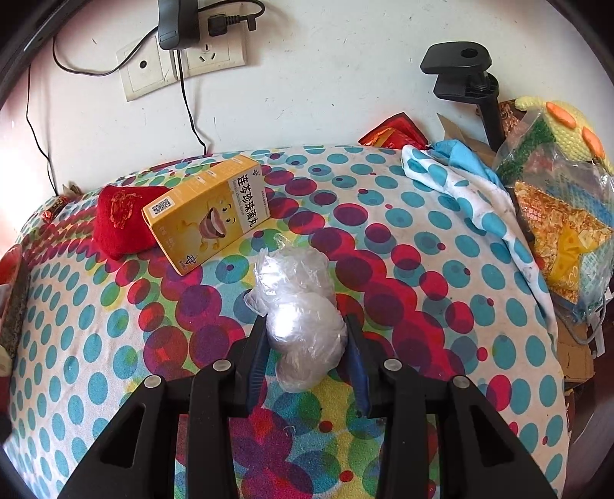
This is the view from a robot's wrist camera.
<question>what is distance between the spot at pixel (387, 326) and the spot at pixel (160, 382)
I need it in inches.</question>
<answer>roughly 4.6 in</answer>
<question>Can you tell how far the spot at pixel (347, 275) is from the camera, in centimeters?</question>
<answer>The spot at pixel (347, 275) sits about 15.0 cm away.</answer>
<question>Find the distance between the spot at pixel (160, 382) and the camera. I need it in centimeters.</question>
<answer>About 6.3 cm from the camera.</answer>
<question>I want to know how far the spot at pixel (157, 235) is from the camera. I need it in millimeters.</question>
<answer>The spot at pixel (157, 235) sits about 122 mm away.</answer>
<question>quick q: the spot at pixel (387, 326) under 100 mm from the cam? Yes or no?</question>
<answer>no</answer>
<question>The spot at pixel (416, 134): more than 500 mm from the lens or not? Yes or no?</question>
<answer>no</answer>
